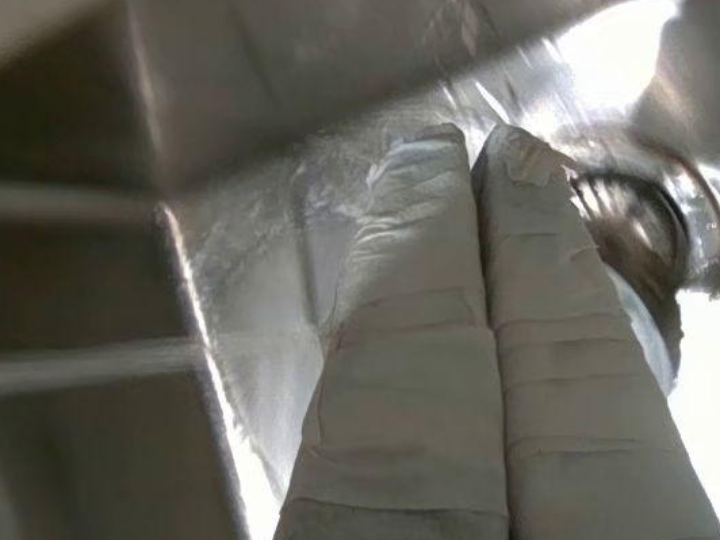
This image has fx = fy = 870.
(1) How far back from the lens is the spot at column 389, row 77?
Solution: 428 millimeters.
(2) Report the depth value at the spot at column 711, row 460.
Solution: 401 millimeters.
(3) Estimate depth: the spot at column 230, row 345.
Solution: 503 millimeters.
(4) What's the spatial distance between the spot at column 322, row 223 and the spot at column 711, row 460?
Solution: 227 millimeters.
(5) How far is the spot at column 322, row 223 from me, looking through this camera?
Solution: 477 millimeters.
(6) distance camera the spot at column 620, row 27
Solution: 407 millimeters.
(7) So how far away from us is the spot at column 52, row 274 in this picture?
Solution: 434 millimeters.
